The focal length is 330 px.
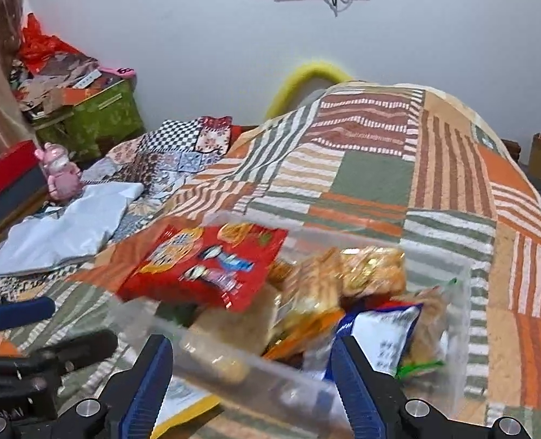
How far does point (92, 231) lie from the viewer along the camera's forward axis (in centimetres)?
67.6

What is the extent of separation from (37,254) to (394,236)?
760 millimetres

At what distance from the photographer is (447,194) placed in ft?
1.352

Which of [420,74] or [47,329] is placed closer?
[47,329]

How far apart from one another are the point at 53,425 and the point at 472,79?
163.3 centimetres

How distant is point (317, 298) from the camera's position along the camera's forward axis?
195 mm

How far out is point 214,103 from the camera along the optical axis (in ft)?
5.391

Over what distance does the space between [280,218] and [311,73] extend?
1.198m

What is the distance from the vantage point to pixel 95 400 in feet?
0.220

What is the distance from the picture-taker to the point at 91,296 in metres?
0.345

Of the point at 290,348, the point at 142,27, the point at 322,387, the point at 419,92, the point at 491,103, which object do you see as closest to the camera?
the point at 322,387

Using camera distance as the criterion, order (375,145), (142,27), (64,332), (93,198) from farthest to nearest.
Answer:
(142,27)
(93,198)
(375,145)
(64,332)

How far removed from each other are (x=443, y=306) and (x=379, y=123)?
1.288ft

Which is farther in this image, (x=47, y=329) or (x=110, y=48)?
(x=110, y=48)

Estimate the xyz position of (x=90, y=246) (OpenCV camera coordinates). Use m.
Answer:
(-0.378, 0.049, 0.632)

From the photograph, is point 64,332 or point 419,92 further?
point 419,92

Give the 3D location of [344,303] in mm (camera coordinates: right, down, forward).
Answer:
(50, 55, 215)

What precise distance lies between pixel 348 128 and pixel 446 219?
0.241m

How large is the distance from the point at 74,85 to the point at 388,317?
1.860 metres

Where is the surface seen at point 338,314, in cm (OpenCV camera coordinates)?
(3.8, 5.2, 17.7)

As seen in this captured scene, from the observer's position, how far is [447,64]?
119.8 cm

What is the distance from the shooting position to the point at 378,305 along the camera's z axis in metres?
0.211

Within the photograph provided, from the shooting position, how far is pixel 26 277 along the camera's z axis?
24.79 inches
